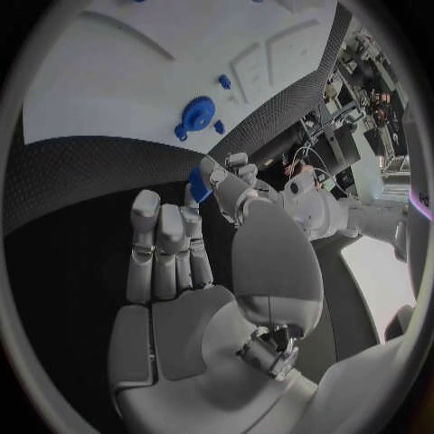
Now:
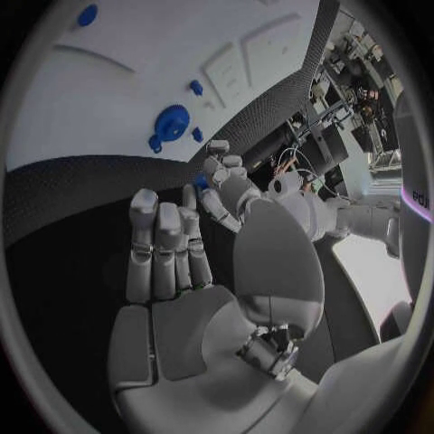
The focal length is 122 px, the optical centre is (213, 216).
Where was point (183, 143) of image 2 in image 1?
[206, 133]
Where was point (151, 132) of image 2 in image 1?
[178, 120]
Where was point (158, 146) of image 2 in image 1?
[184, 135]
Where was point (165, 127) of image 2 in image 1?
[193, 116]
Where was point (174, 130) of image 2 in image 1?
[200, 120]
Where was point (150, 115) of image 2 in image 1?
[179, 103]
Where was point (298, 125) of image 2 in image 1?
[311, 124]
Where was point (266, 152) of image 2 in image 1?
[279, 150]
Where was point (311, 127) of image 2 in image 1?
[324, 126]
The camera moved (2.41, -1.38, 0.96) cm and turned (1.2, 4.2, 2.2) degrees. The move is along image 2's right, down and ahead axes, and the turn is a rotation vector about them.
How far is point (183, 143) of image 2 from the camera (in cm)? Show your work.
Same point in image 1: (206, 133)
Lens distortion: too large to triangulate
Estimated depth ≈ 25.4 cm
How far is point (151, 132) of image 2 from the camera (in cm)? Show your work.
Same point in image 1: (178, 120)
Lens distortion: too large to triangulate
Estimated depth ≈ 16.8 cm
